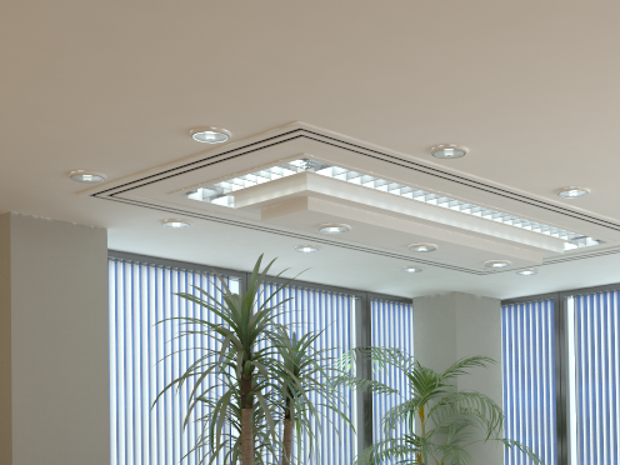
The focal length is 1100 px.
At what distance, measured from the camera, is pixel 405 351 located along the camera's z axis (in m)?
12.1

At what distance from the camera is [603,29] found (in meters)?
4.93

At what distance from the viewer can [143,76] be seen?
5584 millimetres

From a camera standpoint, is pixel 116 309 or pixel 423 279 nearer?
pixel 116 309

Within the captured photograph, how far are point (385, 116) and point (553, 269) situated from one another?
4.79m

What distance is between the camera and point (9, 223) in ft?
27.0

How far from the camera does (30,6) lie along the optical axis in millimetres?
4831

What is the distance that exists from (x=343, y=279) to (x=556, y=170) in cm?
412

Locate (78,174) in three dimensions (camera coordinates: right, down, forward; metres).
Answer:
(-1.43, -0.34, 7.21)

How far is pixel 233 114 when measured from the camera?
6.11 meters

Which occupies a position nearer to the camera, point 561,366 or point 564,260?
point 564,260

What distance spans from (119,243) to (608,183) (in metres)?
4.03

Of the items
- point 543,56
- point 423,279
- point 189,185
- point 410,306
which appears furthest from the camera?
point 410,306

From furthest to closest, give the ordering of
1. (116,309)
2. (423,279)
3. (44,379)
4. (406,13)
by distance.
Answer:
(423,279), (116,309), (44,379), (406,13)

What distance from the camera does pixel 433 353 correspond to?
11719 millimetres

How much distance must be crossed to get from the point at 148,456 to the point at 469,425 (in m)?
3.62

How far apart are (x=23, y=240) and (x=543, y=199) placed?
3717 mm

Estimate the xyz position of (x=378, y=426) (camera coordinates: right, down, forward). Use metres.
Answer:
(0.71, 2.04, 11.58)

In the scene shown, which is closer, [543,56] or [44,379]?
[543,56]

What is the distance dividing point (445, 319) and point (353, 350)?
3.43 ft

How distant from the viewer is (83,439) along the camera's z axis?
8.28 meters

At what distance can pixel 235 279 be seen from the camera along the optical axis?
1055 cm

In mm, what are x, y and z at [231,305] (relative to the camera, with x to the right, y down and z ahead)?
(-311, 292, 4476)
